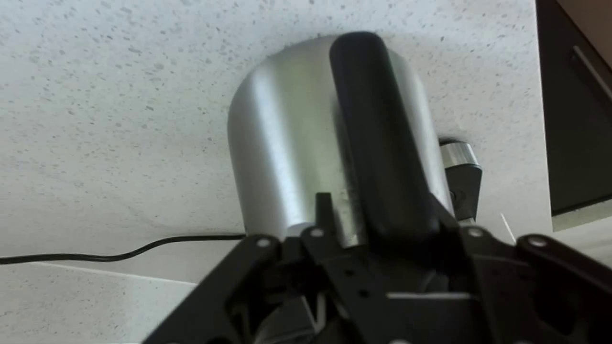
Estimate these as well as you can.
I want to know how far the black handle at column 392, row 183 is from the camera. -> 0.149m
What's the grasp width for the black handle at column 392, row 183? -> 0.030m
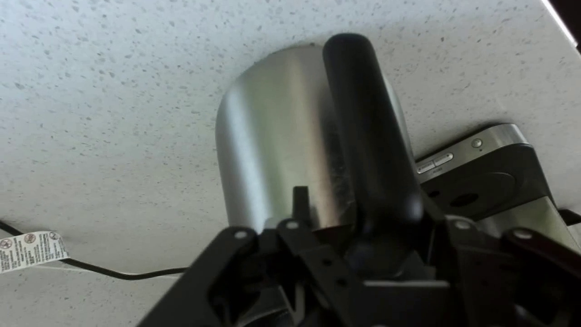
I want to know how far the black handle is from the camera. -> 0.148m
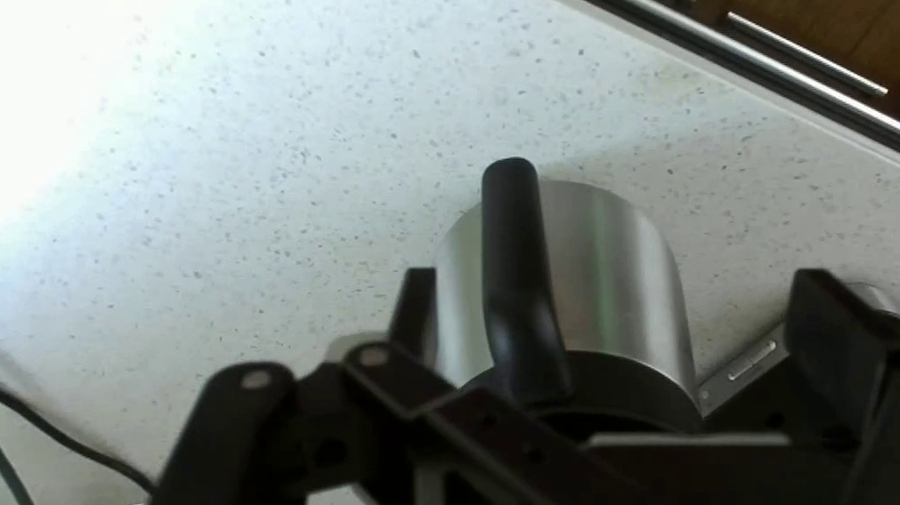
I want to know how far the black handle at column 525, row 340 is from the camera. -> 0.248m
